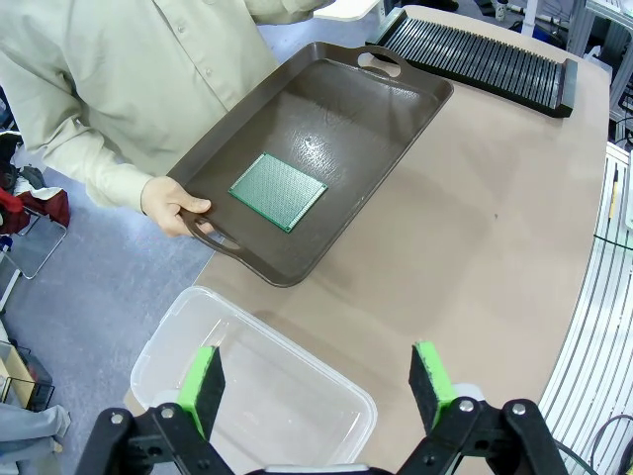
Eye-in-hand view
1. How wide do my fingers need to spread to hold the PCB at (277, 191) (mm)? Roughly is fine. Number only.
78
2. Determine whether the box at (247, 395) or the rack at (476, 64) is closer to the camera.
box
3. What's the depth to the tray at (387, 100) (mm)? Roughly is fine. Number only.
495
